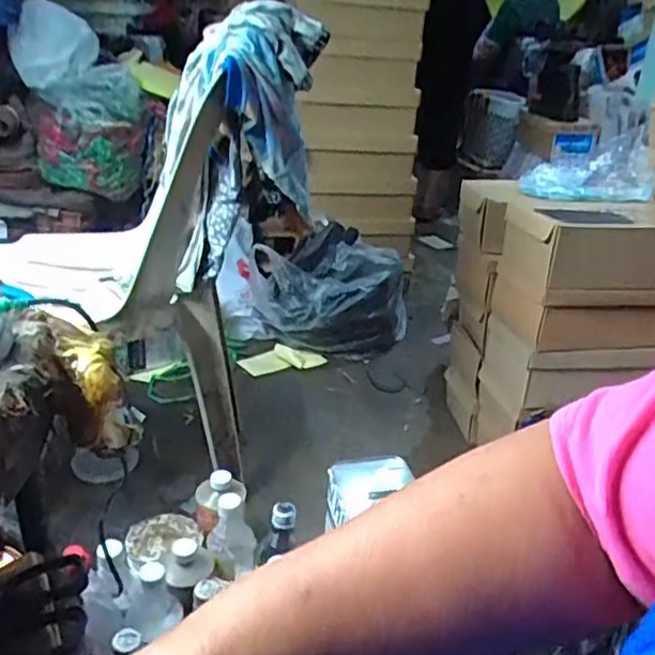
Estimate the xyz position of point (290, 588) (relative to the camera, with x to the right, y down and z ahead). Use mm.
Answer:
(-15, 108, 274)

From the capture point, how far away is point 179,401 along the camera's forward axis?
1387 millimetres

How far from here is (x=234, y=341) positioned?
62.24 inches

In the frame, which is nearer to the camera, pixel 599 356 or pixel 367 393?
pixel 599 356

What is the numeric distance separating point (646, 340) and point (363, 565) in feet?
3.10

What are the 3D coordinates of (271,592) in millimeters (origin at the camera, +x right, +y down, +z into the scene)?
(-23, 109, 271)

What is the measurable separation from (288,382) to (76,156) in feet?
2.49

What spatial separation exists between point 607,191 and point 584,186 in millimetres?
42

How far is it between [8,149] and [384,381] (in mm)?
1068

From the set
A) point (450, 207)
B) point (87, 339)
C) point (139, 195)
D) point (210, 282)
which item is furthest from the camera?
point (450, 207)

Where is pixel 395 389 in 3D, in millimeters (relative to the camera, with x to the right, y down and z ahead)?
(157, 142, 1522)

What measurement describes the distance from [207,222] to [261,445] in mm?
567

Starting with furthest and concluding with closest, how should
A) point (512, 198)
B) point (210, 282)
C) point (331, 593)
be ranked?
point (512, 198)
point (210, 282)
point (331, 593)

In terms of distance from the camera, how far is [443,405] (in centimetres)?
139.4

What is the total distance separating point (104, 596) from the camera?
76.7cm

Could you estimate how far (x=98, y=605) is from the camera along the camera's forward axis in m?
0.76

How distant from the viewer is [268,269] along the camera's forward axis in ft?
5.60

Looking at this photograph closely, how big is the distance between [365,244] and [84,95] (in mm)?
772

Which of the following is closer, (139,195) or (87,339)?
(87,339)

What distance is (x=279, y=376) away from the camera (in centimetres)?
147.4

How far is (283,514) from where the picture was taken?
2.787 feet

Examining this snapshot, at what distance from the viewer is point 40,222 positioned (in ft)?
5.51

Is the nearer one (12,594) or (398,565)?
(398,565)
